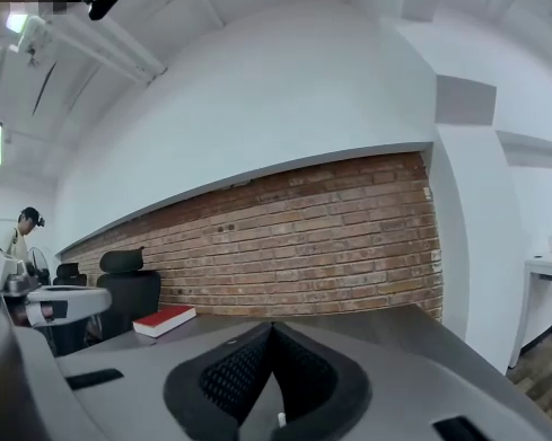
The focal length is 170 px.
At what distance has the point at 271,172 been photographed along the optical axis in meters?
0.853

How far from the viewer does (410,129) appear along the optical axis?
63.3 cm

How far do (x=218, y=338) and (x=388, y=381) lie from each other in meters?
0.555

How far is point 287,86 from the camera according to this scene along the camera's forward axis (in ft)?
2.681

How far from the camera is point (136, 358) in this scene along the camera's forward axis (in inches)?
13.98

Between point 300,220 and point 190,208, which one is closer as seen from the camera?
point 300,220

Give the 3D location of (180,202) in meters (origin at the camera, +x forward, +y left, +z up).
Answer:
(1.100, 0.668, 0.137)

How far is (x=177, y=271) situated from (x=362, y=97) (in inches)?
58.90

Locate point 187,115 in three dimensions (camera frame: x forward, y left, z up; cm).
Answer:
(99.5, 58.3, 72.1)

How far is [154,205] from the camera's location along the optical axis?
1.024 meters

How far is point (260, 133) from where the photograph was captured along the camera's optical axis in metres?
0.821

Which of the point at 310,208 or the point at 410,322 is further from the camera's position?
the point at 310,208

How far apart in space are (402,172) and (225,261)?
1.077 m

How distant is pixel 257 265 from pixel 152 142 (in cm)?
119.2

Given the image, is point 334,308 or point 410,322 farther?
point 334,308

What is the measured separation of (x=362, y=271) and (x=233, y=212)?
76.1cm

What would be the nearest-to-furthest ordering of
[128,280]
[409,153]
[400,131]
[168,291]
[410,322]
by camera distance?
[410,322] < [400,131] < [409,153] < [128,280] < [168,291]

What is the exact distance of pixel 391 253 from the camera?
2.360 ft

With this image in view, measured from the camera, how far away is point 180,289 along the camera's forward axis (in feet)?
3.344

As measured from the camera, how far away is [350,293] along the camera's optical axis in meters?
0.743

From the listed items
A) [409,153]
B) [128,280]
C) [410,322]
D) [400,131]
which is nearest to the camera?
[410,322]

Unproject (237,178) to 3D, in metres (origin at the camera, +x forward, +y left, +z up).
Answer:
(0.876, 0.200, 0.221)

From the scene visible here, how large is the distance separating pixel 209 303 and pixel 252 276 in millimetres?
361
